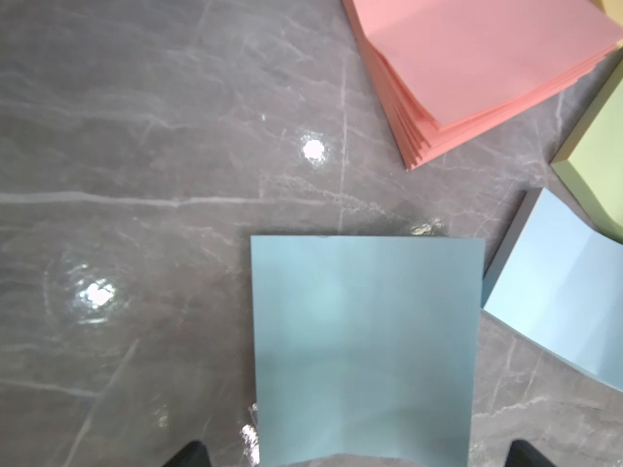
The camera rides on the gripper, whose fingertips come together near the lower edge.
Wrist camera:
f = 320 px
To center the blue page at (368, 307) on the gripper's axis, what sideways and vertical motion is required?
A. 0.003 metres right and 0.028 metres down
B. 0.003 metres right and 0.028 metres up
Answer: B
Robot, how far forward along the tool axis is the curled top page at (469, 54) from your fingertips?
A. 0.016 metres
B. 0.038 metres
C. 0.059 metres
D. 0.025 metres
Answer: C
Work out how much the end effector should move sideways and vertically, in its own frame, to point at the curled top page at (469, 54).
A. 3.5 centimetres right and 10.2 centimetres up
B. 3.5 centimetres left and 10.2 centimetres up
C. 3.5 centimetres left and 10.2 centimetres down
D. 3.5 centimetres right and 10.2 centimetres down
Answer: A
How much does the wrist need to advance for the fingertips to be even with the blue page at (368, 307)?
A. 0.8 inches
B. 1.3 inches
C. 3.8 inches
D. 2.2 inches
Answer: B
